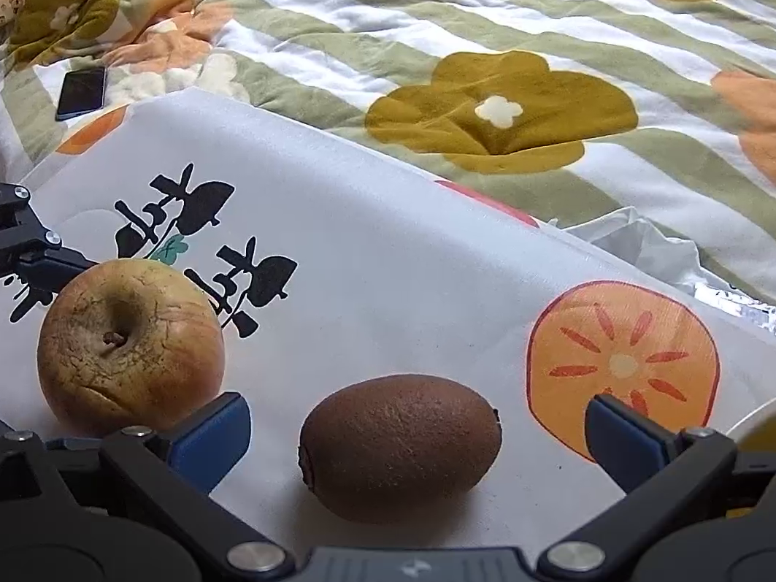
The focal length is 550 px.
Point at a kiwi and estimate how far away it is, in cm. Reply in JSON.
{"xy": [398, 445], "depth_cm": 16.5}
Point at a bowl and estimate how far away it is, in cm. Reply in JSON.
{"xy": [771, 411], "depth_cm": 15.4}
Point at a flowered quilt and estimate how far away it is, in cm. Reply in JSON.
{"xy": [552, 41], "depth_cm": 68.3}
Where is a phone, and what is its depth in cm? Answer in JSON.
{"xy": [80, 91], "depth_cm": 72.5}
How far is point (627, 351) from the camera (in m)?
0.213
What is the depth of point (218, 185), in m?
0.286
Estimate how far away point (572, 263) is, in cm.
24.2
